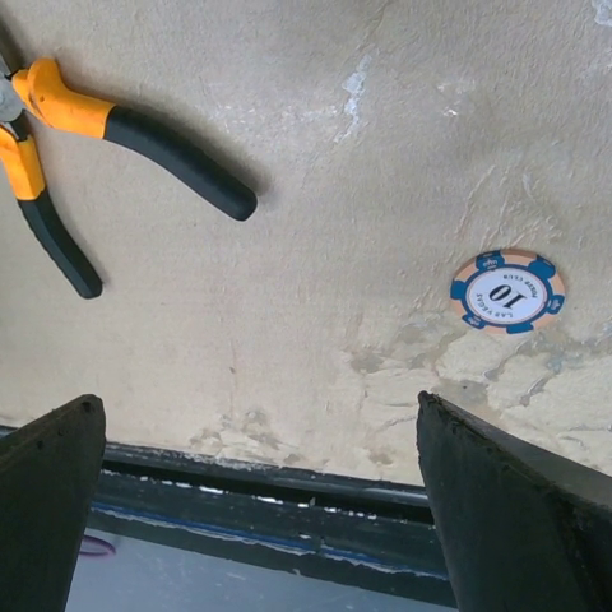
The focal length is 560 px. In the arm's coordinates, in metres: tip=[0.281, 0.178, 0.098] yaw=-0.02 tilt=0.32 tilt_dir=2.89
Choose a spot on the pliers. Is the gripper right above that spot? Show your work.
Pliers: at (5, 89)
Going straight down, the gripper lands at: (333, 229)
Error right in the picture ≈ -0.120 m
Error up in the picture ≈ 0.046 m
Picture right, in the arm's axes = (cos(yaw), sin(yaw)) = (cos(-0.02), sin(-0.02)) = (1.000, -0.020)
Picture up, in the arm's axes = (-sin(yaw), cos(yaw)) = (0.020, 1.000)
Move = error right × picture right + error up × picture up = -0.120 × (1.000, -0.020) + 0.046 × (0.020, 1.000) = (-0.119, 0.048) m
Goal = tip + move = (0.281, 0.178) + (-0.119, 0.048) = (0.162, 0.226) m
Distance to move = √((-0.119)² + 0.048²) = 0.128 m
Lined up (within 0.02 m)? 0.128 ≥ 0.02, so no
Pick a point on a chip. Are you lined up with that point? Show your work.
Chip: at (508, 292)
Going straight down, the gripper lands at: (333, 229)
Error right in the picture ≈ 0.067 m
Error up in the picture ≈ -0.014 m
Picture right, in the arm's axes = (cos(yaw), sin(yaw)) = (cos(-0.02), sin(-0.02)) = (1.000, -0.020)
Picture up, in the arm's axes = (-sin(yaw), cos(yaw)) = (0.020, 1.000)
Move = error right × picture right + error up × picture up = 0.067 × (1.000, -0.020) + (-0.014) × (0.020, 1.000) = (0.067, -0.015) m
Goal = tip + move = (0.281, 0.178) + (0.067, -0.015) = (0.348, 0.163) m
Distance to move = √(0.067² + (-0.015)²) = 0.069 m
Lined up (within 0.02 m)? 0.069 ≥ 0.02, so no
